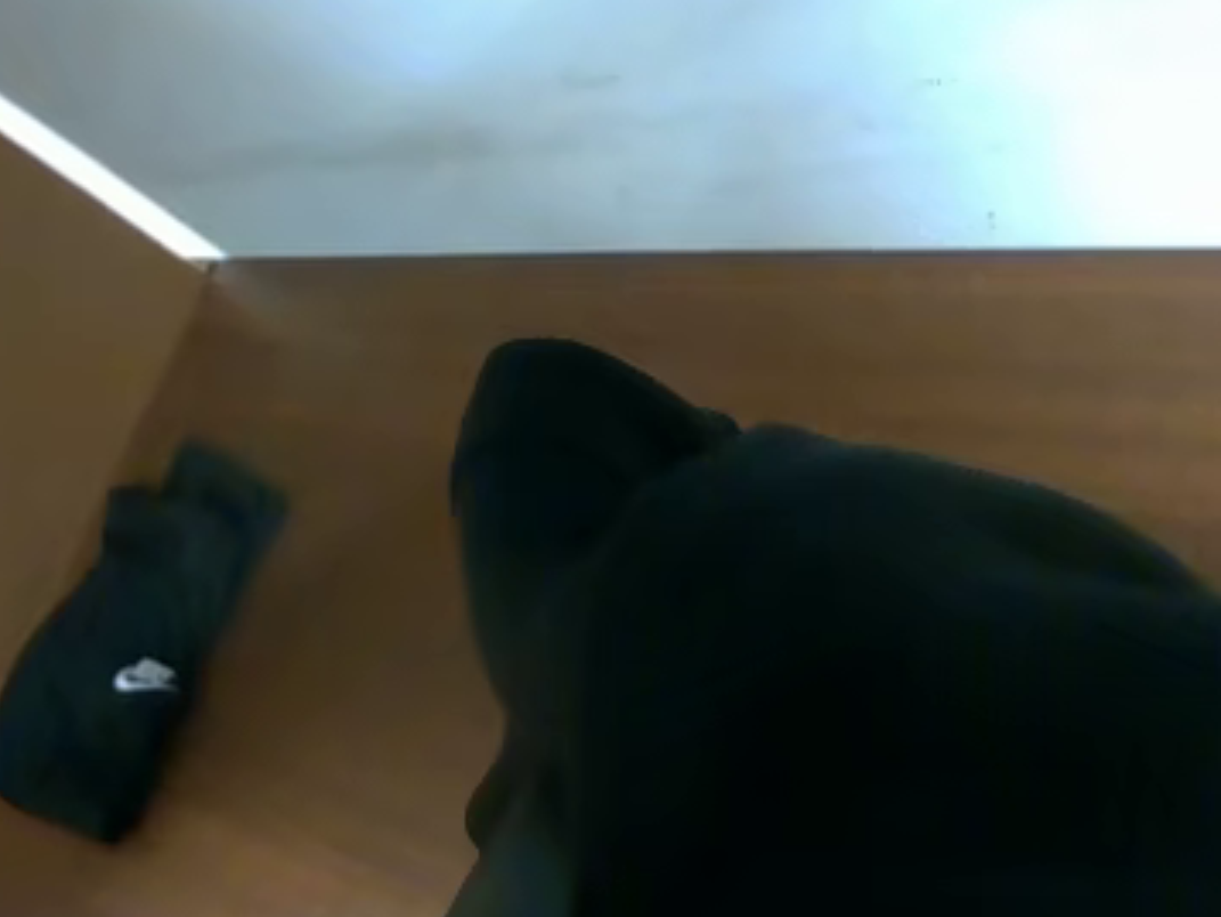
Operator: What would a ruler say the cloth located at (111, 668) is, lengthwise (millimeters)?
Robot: 276 mm
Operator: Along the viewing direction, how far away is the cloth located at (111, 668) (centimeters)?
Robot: 77.5 cm
